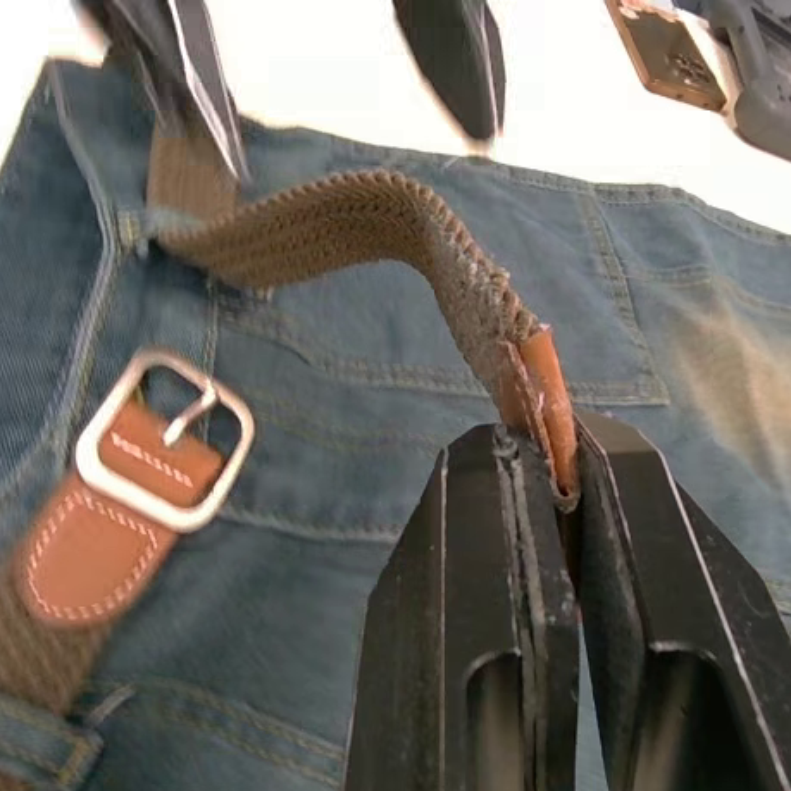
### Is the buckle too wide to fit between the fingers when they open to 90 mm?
No.

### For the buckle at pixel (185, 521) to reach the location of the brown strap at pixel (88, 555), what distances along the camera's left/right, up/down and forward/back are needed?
18 mm left, 6 mm down, 15 mm back.

